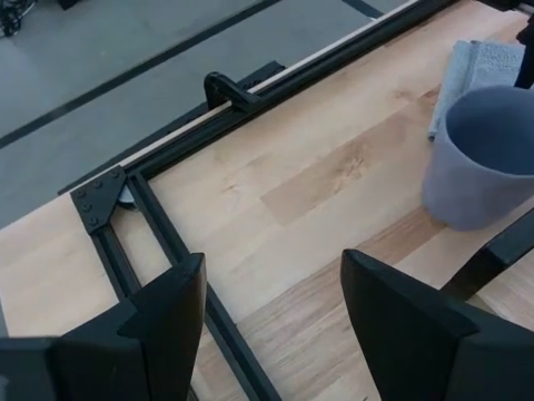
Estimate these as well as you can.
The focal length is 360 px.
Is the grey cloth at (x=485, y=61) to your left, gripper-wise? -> no
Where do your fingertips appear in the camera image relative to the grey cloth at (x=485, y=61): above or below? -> The fingertips appear below the grey cloth at (x=485, y=61) in the camera image.
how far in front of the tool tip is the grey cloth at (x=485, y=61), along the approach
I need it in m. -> Something like 0.338m.
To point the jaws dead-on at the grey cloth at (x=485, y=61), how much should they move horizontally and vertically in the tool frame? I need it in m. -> It's 0.268m to the right and 0.069m up.
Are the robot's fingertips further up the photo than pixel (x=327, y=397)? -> Yes.
